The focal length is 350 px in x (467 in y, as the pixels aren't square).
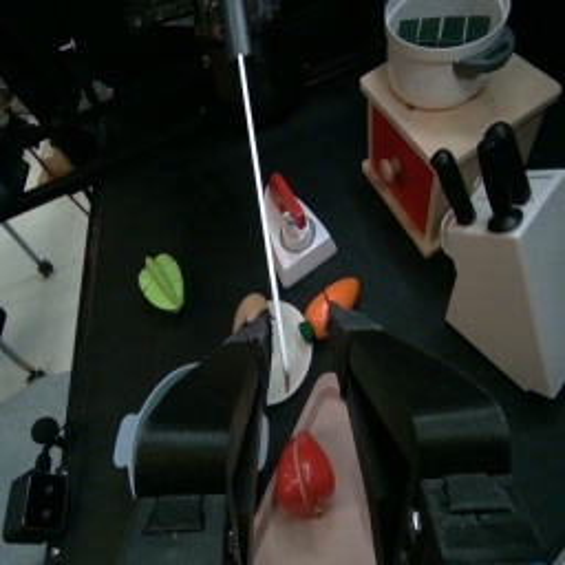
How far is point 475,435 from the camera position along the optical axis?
71 millimetres

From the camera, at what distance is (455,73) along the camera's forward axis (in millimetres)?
333

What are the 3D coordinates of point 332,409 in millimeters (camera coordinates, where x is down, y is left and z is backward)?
(99, -53, -363)

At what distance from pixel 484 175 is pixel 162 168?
53.2cm

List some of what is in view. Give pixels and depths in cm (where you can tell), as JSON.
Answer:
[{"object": "pink cutting board", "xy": [336, 519], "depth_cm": 31.5}, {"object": "red-and-white grinder", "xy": [307, 250], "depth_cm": 43.5}, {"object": "blade", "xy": [259, 177]}, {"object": "white knife block", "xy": [513, 254], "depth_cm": 26.5}, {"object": "tomato", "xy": [307, 471], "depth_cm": 29.7}]

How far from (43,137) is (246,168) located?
46.5 cm

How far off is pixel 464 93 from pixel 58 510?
534 mm

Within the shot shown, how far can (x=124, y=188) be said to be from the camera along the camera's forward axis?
0.624 m

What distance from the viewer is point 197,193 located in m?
0.573

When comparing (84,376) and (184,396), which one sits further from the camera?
(84,376)

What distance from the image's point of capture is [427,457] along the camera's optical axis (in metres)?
0.070

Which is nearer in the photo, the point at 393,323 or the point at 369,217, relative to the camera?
the point at 393,323

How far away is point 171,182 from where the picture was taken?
60.2cm

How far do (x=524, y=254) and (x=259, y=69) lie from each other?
1.478 feet

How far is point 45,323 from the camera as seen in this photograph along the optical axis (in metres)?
1.346

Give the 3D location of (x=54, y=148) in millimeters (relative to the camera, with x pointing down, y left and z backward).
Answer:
(-230, 523, -786)

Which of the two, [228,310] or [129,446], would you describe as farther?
[228,310]

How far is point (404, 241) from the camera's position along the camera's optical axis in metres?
0.439
